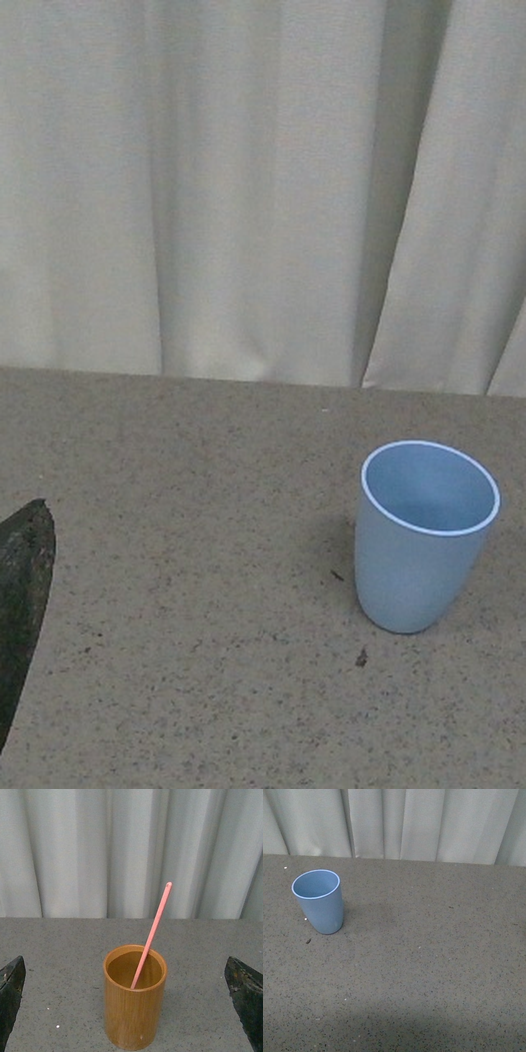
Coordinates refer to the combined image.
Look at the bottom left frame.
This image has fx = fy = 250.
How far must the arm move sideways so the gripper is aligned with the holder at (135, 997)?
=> 3.2 cm to the right, roughly.
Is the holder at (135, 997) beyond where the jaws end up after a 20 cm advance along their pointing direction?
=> no
